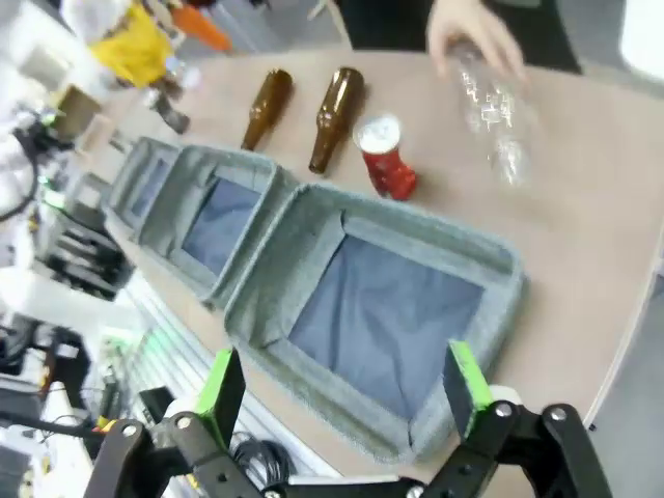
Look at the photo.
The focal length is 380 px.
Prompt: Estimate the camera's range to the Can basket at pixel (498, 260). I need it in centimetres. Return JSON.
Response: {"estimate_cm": 33.5}

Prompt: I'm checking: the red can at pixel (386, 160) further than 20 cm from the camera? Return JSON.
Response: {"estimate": true}

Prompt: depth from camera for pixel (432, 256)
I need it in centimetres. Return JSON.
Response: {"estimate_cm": 41.6}

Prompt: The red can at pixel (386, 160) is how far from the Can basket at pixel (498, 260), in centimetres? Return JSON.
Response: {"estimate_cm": 15.7}

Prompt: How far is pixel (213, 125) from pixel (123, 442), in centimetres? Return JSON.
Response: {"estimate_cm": 86.4}

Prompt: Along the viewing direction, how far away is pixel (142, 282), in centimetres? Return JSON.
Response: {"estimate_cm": 102.0}

